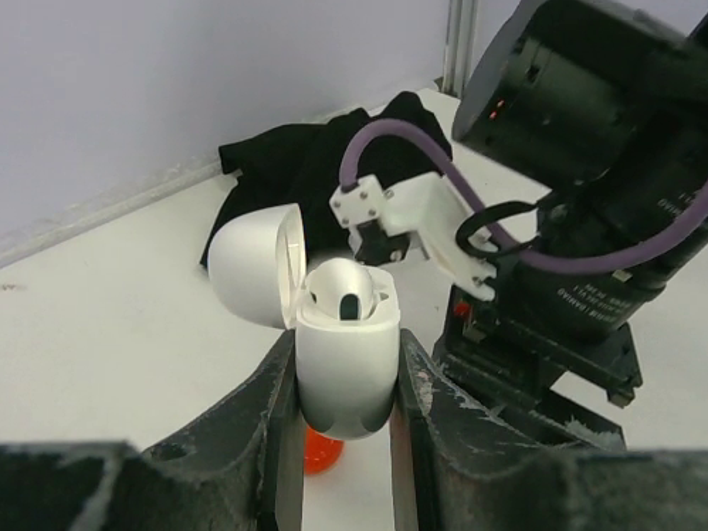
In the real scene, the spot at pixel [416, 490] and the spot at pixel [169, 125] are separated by fifty-nine centimetres, point to point.
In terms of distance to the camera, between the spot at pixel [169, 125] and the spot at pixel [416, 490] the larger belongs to the spot at pixel [169, 125].
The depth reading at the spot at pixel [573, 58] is nineteen centimetres.
